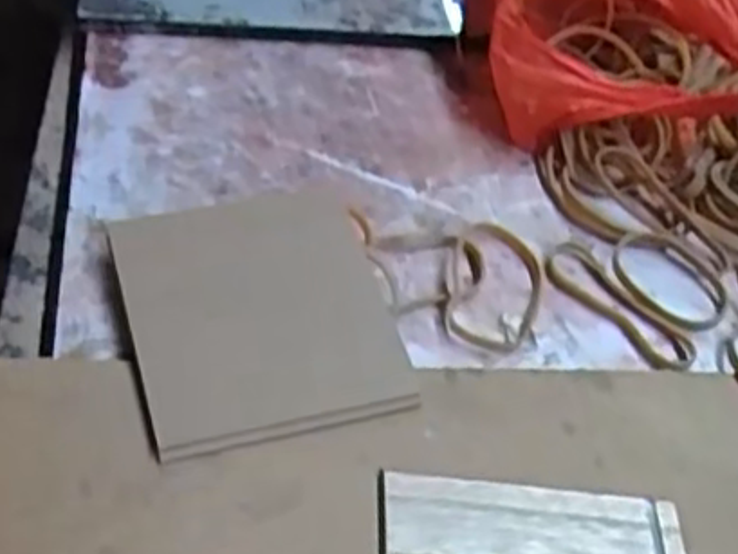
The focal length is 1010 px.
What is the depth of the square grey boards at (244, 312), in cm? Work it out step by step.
Opposite edges: (135, 365), (391, 310)
Physical size: about 10.9 cm
Size in the image = sqrt((391 - 135)^2 + (365 - 310)^2) = 262 px
Distance = focal length * physical size / size in the image = 1010 * 10.9 / 262 = 42.0 cm
